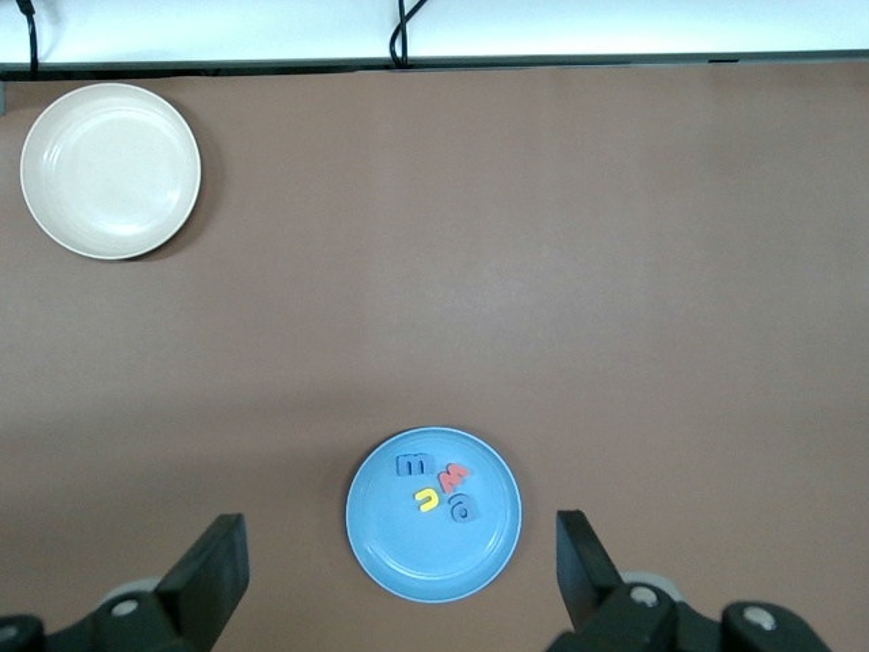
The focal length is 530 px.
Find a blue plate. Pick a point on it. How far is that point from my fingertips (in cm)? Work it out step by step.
Where the fingertips would meet: pixel (402, 519), depth ≈ 16.4 cm
Blue plate: pixel (432, 501), depth ≈ 60.2 cm
Ahead = object depth - fingertip depth = 60.2 - 16.4 = 43.8 cm
Right of the fingertips ≈ 0.5 cm
Down from the fingertips ≈ 14.0 cm
Distance = √(ahead² + right² + down²) = √(43.8² + 0.5² + 14.0²) = 46.0 cm
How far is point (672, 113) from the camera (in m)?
0.632
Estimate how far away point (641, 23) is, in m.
0.632
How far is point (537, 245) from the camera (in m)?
0.622
